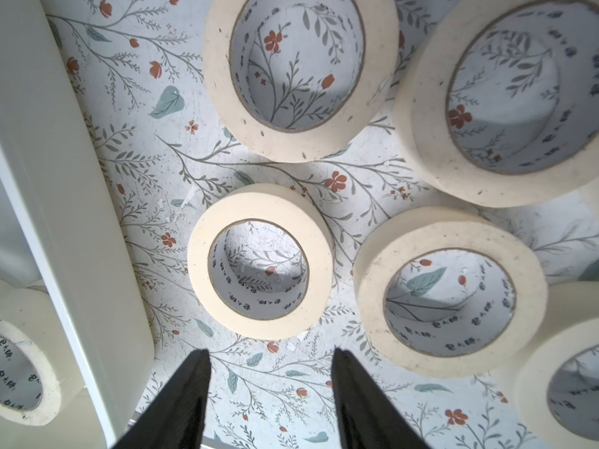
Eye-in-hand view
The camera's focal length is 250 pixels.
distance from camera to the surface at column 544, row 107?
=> I'd say 179 mm.
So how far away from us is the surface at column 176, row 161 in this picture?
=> Close to 208 mm.
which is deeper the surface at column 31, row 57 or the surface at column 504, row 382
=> Probably the surface at column 504, row 382.
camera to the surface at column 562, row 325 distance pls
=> About 189 mm from the camera.
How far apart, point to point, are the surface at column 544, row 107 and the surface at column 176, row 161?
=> They're about 267 mm apart.
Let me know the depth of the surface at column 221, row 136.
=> 200 mm or so.
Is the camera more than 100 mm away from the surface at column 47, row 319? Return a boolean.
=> True
